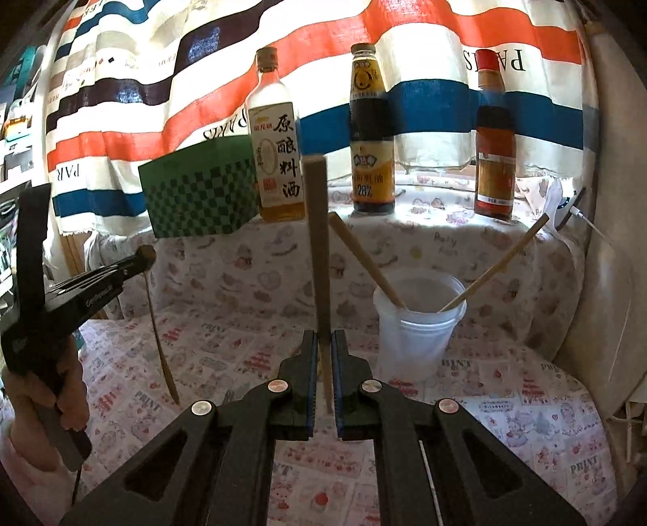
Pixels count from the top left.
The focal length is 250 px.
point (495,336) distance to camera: 11.5 in
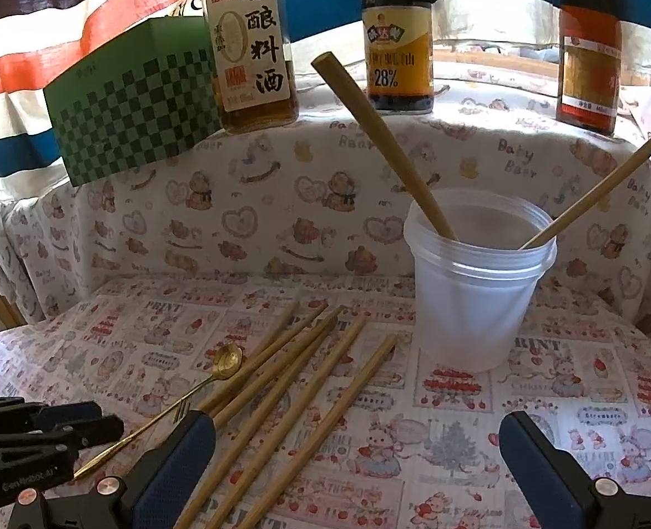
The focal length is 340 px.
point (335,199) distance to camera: 11.4 in
